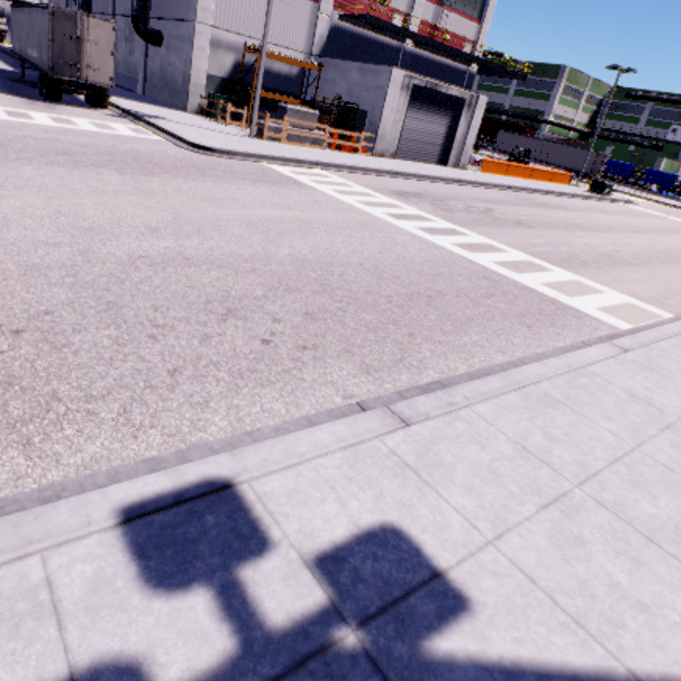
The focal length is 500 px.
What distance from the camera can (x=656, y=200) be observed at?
170 feet

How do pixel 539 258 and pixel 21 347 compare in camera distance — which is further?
pixel 539 258

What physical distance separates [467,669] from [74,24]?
85.5ft

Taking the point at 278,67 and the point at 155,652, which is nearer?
the point at 155,652

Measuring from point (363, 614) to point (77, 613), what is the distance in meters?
1.53

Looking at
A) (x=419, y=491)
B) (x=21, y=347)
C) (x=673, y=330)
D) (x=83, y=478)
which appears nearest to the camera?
(x=83, y=478)

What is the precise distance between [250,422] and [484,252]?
10319 mm

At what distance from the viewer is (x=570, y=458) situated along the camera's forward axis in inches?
194

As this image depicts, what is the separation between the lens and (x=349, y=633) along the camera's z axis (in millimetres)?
2908

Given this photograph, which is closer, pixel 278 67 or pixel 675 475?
pixel 675 475

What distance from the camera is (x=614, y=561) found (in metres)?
3.84

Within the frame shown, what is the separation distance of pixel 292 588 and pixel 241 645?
437 mm

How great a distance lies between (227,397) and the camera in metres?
5.05

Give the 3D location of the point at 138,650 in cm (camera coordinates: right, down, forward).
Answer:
(-99, 151, 259)

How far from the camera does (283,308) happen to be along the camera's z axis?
7250 millimetres

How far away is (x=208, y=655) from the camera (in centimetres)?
265

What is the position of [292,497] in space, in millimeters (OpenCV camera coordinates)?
(-342, 1110, 3697)

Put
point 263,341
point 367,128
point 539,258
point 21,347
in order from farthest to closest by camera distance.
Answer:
point 367,128, point 539,258, point 263,341, point 21,347

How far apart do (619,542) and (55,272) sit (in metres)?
7.03

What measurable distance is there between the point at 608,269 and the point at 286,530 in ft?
47.7

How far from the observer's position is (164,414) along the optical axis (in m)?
4.61

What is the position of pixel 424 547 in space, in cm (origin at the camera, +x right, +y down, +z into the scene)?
(57, 140, 356)

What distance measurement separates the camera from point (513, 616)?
324cm
